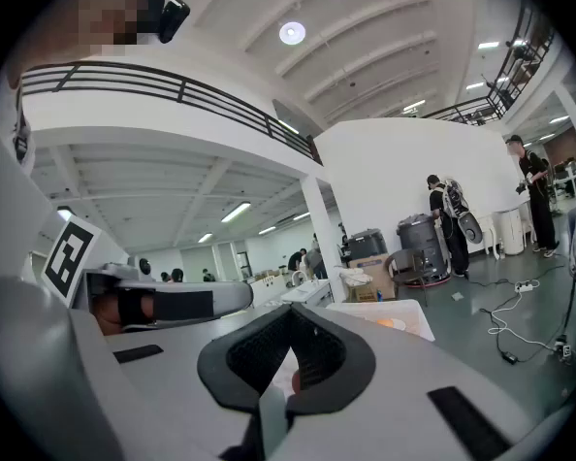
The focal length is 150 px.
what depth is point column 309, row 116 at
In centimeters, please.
384.0 cm.
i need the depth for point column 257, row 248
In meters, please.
6.638 m.
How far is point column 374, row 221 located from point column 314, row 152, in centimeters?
210.1 cm.
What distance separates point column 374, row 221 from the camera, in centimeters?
255.8 cm.
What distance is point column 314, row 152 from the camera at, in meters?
3.266 m.
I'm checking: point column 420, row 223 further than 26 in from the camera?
Yes.
